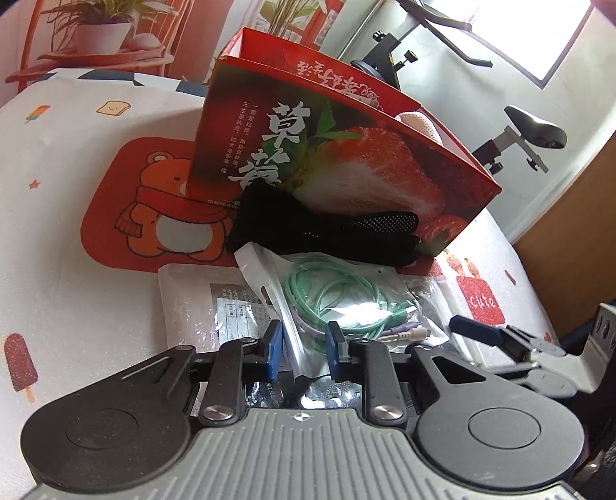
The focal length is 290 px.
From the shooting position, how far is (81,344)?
0.130m

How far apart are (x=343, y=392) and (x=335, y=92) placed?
196mm

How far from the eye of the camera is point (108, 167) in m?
0.219

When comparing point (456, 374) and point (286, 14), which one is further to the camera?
point (286, 14)

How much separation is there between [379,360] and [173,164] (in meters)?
0.264

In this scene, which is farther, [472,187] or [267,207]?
[472,187]

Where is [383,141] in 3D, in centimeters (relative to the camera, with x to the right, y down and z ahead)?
(6.4, -9.4, 21.0)

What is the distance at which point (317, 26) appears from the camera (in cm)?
72.6

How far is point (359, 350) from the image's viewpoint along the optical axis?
10.3cm

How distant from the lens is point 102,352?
5.30 inches

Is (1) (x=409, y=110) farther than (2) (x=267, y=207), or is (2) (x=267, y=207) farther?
(1) (x=409, y=110)

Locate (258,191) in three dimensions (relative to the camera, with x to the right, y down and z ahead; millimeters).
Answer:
(-36, -55, 225)

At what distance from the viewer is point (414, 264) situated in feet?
1.051

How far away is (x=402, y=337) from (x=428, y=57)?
1401mm

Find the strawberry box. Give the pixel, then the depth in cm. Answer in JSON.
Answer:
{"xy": [339, 154], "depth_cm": 21.7}

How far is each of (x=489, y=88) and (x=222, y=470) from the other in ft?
4.572

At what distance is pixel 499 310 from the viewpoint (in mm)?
353

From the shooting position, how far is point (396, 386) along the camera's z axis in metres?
0.071
